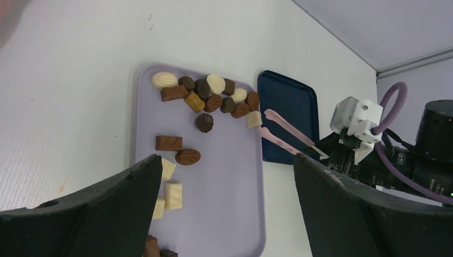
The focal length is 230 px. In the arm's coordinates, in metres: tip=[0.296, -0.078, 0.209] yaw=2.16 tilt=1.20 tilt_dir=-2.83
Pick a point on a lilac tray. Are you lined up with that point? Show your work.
Lilac tray: pixel (216, 227)
Going straight down, the gripper lands at: (143, 170)
Gap right in the image ≈ 0.115 m
Gap up in the image ≈ -0.084 m
Image right, in the arm's axes = (cos(yaw), sin(yaw)) = (cos(2.16), sin(2.16)) = (-0.556, 0.831)
Image up, in the arm's axes = (-sin(yaw), cos(yaw)) = (-0.831, -0.556)
Move = gap right × image right + gap up × image up = 0.115 × (-0.556, 0.831) + (-0.084) × (-0.831, -0.556) = (0.006, 0.142) m
Goal = tip + move = (0.296, -0.078) + (0.006, 0.142) = (0.302, 0.064) m
Length of the move = √(0.006² + 0.142²) = 0.142 m
Lined up (within 0.02 m)? 0.142 ≥ 0.02, so no
